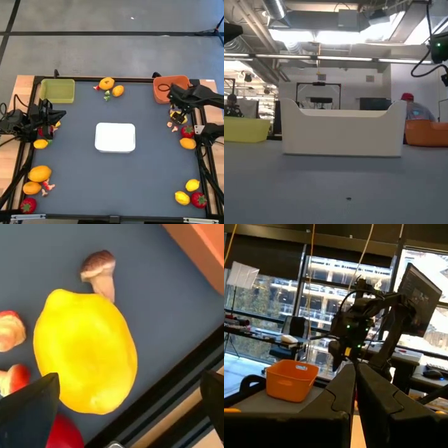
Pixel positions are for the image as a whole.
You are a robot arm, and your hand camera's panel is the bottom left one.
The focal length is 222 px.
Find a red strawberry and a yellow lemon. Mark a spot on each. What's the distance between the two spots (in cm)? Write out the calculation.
Red strawberry: at (61, 442), depth ≈ 15.1 cm
Yellow lemon: at (85, 350), depth ≈ 13.0 cm
Difference in the image plane ≈ 6.7 cm
Depth difference = 15.1 - 13.0 = 2.1 cm
Distance = √(difference in the image plane² + depth difference²) = √(6.7² + 2.1²) = 7.0 cm
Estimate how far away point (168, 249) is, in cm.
17.0
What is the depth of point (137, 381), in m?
0.202
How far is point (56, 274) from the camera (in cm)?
15.9
